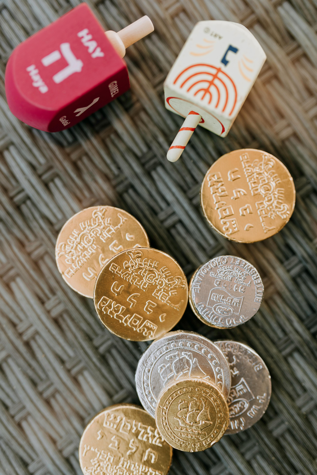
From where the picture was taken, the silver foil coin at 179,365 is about 16.1 centimetres away.
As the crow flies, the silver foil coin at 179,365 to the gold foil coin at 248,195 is 7.5 centimetres.
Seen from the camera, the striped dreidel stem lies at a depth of 15.3 centimetres.
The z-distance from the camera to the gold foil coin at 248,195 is 17.1 centimetres.
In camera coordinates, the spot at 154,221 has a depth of 17.9 centimetres.
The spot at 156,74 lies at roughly 17.6 centimetres from the camera.
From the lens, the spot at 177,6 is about 17.5 centimetres away.
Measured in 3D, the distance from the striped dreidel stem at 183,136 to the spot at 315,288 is 9.0 centimetres.
